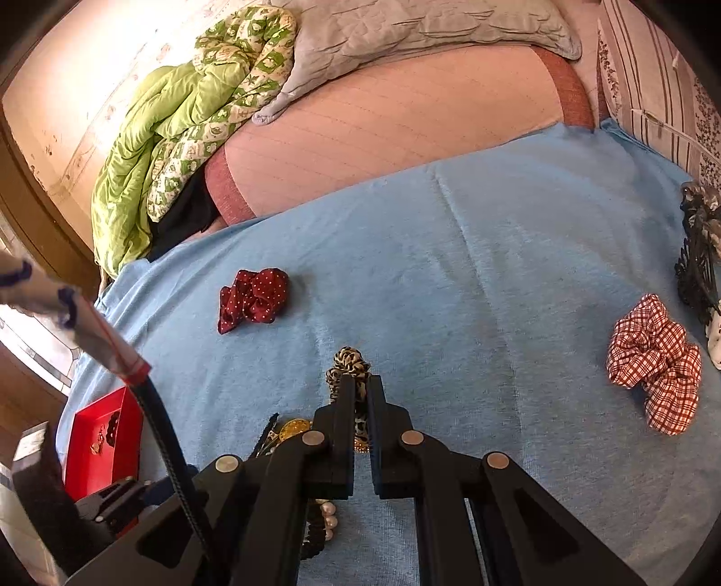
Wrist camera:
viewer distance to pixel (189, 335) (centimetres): 32.1
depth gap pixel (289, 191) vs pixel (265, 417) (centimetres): 25.0
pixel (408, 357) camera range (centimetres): 19.5
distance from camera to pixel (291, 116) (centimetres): 37.8
